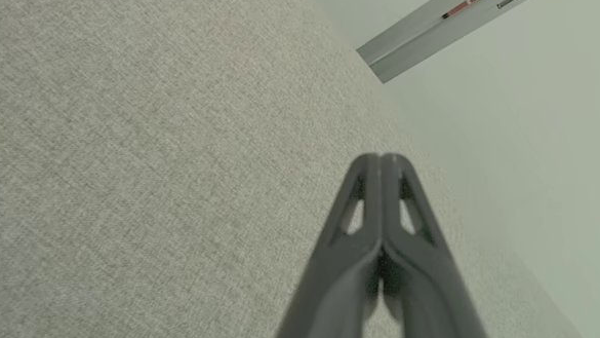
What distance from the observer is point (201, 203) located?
23.4cm

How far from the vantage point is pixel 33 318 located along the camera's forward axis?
0.559 ft

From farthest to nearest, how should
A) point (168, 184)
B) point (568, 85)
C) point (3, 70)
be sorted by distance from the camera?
point (568, 85) → point (168, 184) → point (3, 70)

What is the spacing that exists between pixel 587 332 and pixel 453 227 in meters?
0.900

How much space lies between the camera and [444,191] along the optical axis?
1.522 feet

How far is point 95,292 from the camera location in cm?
18.7

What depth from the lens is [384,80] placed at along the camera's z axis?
81.7 centimetres

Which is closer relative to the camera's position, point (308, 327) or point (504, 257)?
point (308, 327)

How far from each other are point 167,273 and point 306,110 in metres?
0.157

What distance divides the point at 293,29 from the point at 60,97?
205 mm

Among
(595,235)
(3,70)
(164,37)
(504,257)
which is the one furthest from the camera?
(595,235)

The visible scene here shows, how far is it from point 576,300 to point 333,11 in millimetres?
812

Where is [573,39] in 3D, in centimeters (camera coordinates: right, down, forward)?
(41.4, -19.6, 70.2)

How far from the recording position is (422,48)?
0.770m

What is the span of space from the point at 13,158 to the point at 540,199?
898 mm

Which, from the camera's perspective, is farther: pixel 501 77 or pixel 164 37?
pixel 501 77

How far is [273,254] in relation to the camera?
25.2 centimetres

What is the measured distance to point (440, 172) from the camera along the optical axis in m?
0.489

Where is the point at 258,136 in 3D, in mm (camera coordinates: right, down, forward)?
(-22, -19, 282)

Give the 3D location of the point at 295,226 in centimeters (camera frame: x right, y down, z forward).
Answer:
(-0.2, 3.1, 27.3)

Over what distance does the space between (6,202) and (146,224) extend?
0.050 m

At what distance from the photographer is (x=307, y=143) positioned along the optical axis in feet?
1.029

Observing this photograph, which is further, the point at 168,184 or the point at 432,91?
the point at 432,91
